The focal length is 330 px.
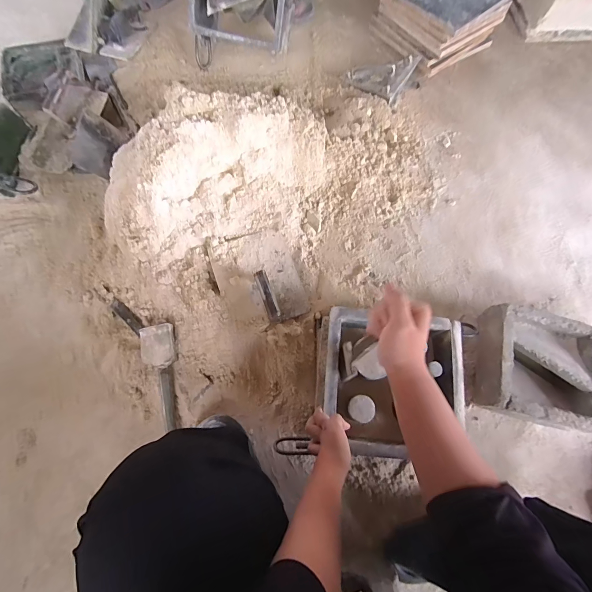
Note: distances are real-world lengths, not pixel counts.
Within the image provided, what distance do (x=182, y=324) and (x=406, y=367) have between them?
460 millimetres

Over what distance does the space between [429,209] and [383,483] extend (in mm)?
617

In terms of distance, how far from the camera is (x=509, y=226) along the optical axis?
0.783 metres

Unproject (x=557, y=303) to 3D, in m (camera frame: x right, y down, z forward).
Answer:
(0.595, 0.018, 0.748)

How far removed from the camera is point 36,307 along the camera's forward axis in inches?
27.60

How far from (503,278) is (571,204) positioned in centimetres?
27.0

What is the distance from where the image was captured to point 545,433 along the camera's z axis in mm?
663

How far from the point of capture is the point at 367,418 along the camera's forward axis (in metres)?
0.539

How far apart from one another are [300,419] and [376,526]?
232 mm

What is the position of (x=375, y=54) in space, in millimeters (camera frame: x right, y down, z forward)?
(223, -677, 922)

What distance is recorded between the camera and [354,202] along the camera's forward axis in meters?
0.788

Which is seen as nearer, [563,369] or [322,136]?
[563,369]

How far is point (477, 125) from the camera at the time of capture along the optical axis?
857 millimetres

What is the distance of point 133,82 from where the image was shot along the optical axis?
2.829 ft

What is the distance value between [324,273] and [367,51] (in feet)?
2.269

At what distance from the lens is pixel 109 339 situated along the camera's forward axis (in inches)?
26.76

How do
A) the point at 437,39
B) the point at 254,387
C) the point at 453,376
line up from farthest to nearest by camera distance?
the point at 437,39 > the point at 254,387 > the point at 453,376

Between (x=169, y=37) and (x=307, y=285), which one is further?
(x=169, y=37)

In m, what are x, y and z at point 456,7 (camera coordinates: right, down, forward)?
(0.397, -0.714, 0.813)

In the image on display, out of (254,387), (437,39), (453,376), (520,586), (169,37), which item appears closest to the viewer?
(520,586)

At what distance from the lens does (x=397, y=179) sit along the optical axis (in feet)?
2.657

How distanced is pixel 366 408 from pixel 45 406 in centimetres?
62.1

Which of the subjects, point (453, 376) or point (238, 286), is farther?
point (238, 286)
